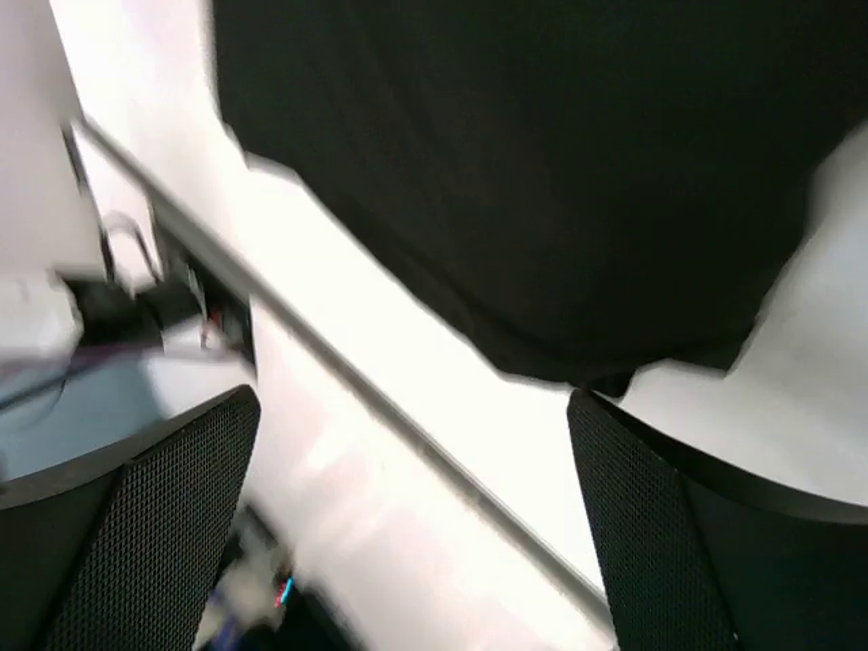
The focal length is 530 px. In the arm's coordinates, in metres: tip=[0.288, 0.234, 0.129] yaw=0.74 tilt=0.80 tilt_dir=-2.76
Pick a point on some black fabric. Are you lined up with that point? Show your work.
Black fabric: at (579, 175)
Where the gripper would land if lowered straight down: (599, 266)
Offset right in the picture ≈ -0.016 m
Offset up in the picture ≈ 0.033 m
Picture right, in the arm's axes = (cos(yaw), sin(yaw)) = (cos(0.74), sin(0.74)) = (0.738, 0.674)
Picture up, in the arm's axes = (-sin(yaw), cos(yaw)) = (-0.674, 0.738)
Move = offset right * picture right + offset up * picture up = -0.016 * (0.738, 0.674) + 0.033 * (-0.674, 0.738) = (-0.034, 0.014) m
Target = tip + move = (0.288, 0.234) + (-0.034, 0.014) = (0.254, 0.248) m
Distance to move = sqrt((-0.034)^2 + 0.014^2) = 0.037 m
Lined up (within 0.02 m)? 0.037 >= 0.02, so no
